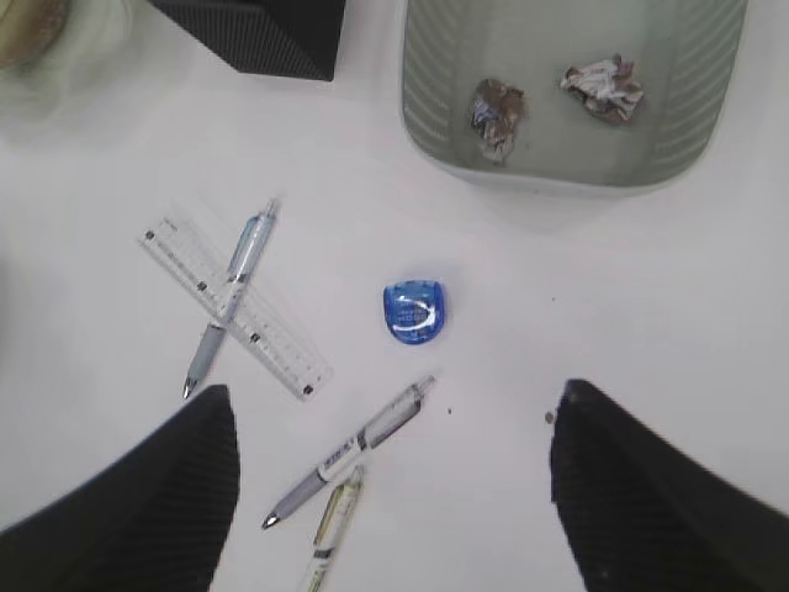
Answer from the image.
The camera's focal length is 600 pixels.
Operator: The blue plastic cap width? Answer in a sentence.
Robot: From the image, the width of the blue plastic cap is estimated at 3.7cm.
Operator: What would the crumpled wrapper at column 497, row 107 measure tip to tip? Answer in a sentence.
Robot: The physical length of the crumpled wrapper at column 497, row 107 comes to roughly 4.3cm.
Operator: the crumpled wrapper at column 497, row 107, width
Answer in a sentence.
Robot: The width of the crumpled wrapper at column 497, row 107 is 2.9cm.
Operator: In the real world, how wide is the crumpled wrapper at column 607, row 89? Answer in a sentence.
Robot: Measured across, the crumpled wrapper at column 607, row 89 comes to 4.2cm.
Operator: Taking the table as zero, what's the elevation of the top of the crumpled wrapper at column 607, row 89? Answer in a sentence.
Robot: The top of the crumpled wrapper at column 607, row 89 is 3.7cm above the table.
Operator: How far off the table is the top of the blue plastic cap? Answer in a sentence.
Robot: Measured up from the table, the highest point of the blue plastic cap is at 1.9cm.
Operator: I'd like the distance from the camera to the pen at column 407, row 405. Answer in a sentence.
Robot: The z-distance from the camera to the pen at column 407, row 405 is 37.9cm.
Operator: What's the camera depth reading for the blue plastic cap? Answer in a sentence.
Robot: The range from the camera to the blue plastic cap is 37.1cm.
